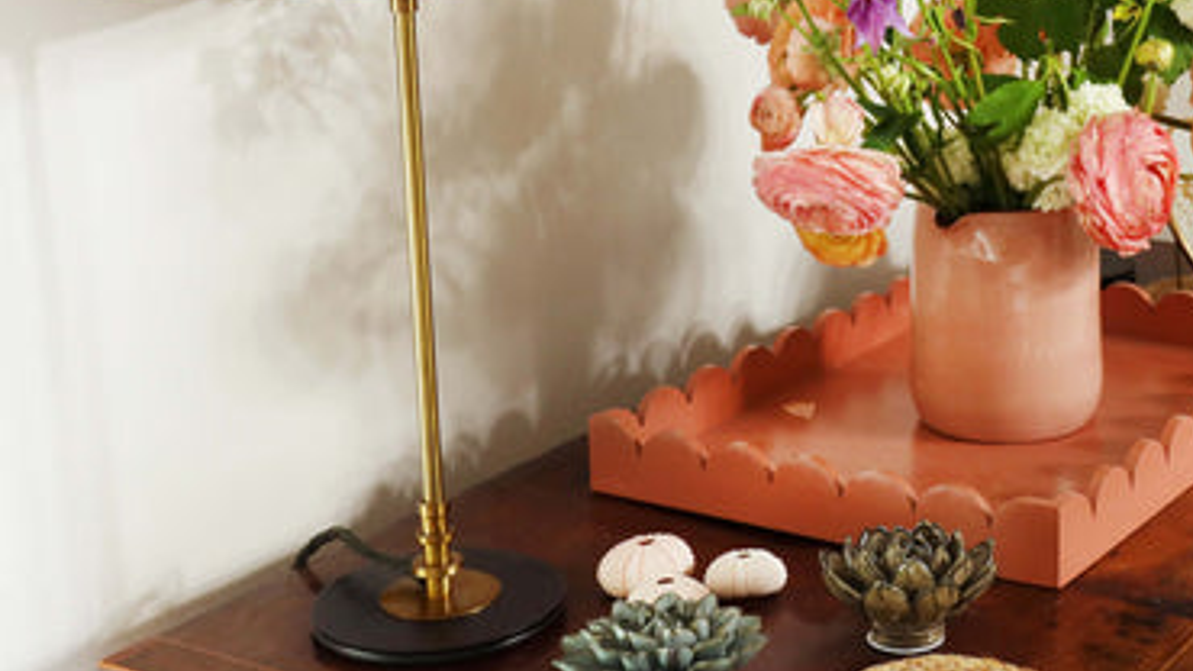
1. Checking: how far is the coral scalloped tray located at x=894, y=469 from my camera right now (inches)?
About 65.8 in from the camera.
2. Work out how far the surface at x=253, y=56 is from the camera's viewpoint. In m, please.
It's roughly 1.578 m from the lens.
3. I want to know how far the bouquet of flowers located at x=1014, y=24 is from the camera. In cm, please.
The bouquet of flowers located at x=1014, y=24 sits about 167.3 cm away.
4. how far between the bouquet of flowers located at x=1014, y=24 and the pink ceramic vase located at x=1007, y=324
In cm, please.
About 16.5 cm.
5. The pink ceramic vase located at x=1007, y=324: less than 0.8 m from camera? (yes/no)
No
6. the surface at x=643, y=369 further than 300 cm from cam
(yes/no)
No
